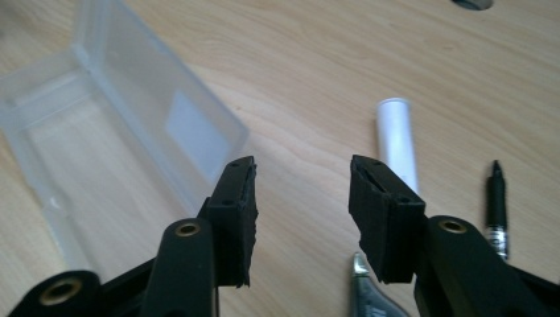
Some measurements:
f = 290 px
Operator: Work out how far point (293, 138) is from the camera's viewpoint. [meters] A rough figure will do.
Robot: 0.23 m.
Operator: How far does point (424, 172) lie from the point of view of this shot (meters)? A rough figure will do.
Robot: 0.21 m.
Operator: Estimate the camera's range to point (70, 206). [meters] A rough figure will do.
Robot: 0.20 m.
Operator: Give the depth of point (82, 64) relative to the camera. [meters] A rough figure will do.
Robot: 0.27 m.
